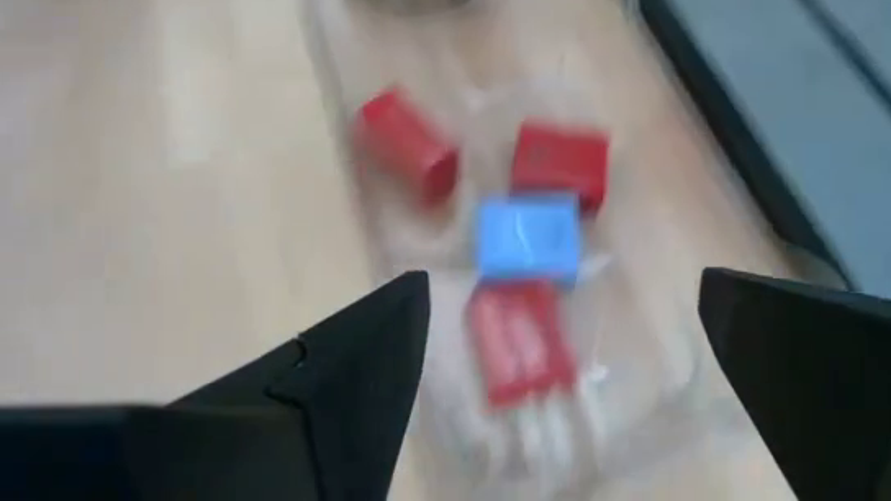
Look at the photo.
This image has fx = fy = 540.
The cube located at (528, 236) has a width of 57 millimeters.
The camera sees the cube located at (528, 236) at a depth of 287 millimeters.
